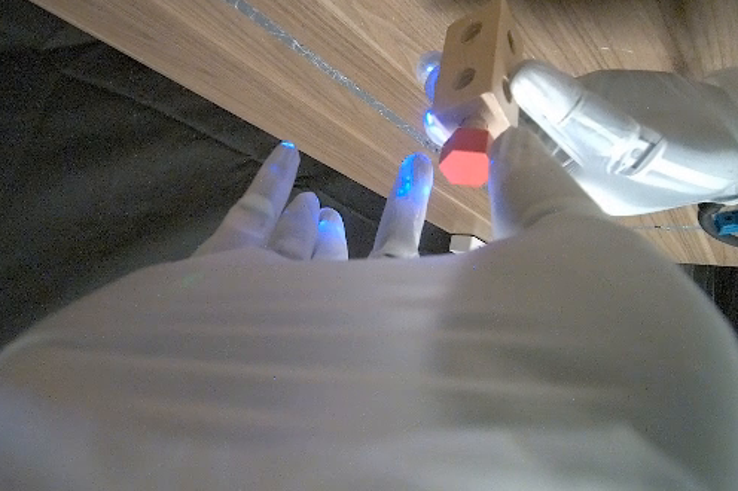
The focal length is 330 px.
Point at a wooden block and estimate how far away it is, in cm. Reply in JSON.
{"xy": [475, 103], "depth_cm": 14.5}
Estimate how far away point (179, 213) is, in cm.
54.1
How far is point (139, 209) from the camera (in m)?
0.51
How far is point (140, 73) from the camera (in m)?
0.49
